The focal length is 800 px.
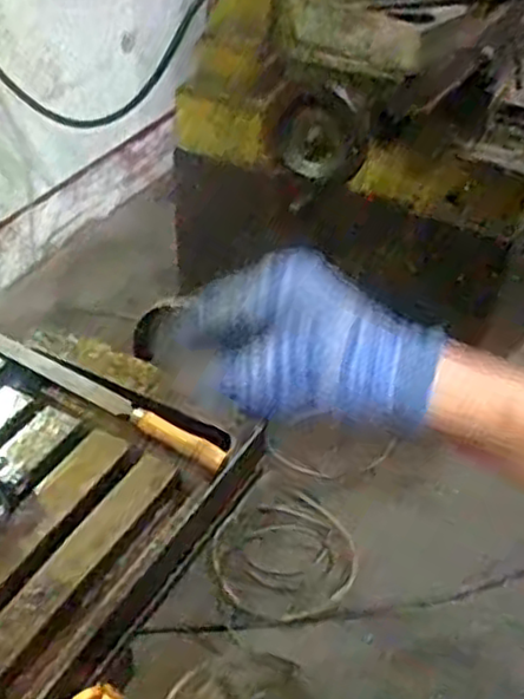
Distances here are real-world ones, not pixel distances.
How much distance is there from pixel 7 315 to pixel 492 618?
4.825 ft

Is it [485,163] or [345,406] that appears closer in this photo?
[345,406]

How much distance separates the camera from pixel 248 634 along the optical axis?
4.888ft

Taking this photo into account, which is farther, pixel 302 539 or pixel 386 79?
pixel 302 539

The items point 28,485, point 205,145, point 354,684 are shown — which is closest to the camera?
point 28,485

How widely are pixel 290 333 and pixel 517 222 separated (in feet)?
4.519

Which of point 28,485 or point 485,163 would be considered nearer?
point 28,485

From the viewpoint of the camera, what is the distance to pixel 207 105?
1825mm

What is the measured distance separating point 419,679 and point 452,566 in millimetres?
216

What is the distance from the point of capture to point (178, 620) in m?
1.478

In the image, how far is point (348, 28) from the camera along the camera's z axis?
1245mm

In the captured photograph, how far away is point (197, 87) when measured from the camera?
1.798m

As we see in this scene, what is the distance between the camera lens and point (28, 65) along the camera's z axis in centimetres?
218.7

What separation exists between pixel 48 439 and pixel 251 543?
97.7cm

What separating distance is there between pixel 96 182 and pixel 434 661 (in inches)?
66.75

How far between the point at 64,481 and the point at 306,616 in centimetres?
103.6

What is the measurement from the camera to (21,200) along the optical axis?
223.6cm

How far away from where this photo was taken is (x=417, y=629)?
1508 millimetres

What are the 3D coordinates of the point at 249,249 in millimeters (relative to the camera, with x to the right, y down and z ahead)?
(-41, -250, 2150)

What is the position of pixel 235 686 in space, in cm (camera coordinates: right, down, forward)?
(-4.2, 55.5, 128.0)

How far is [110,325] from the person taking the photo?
93.90 inches

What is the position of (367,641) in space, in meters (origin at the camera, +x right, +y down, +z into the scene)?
(0.195, 0.551, 1.508)

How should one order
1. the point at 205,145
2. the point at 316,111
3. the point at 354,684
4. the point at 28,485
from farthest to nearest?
the point at 205,145 → the point at 354,684 → the point at 316,111 → the point at 28,485
